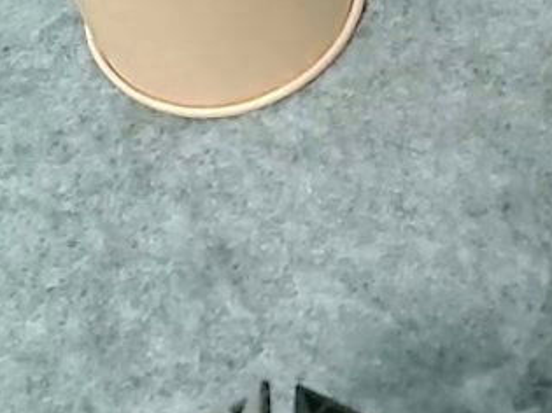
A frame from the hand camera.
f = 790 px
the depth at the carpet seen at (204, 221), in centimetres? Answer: 16.1 cm.
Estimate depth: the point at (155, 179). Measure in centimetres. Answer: 16.6 cm.
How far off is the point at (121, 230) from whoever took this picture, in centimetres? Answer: 16.4 cm.
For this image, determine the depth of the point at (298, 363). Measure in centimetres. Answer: 14.9 cm.
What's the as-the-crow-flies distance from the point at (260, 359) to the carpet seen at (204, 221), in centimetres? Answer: 3.1 cm.
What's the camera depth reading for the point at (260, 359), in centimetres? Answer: 15.0 cm.
